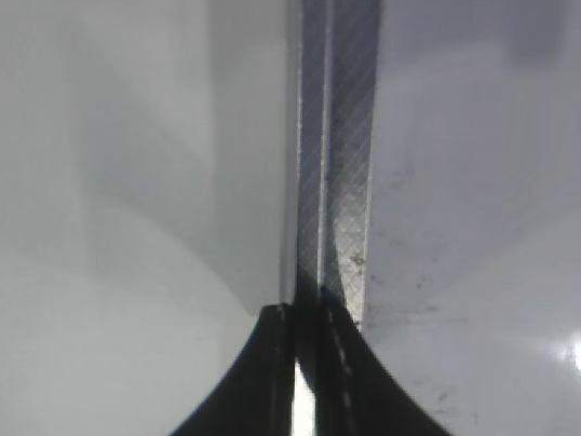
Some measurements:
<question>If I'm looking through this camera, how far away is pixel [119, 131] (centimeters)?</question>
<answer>11.4 centimeters</answer>
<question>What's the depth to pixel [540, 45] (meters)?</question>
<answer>0.120 meters</answer>
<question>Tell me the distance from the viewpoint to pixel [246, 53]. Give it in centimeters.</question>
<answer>11.2 centimeters</answer>
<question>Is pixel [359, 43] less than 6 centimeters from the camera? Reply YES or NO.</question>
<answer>NO</answer>
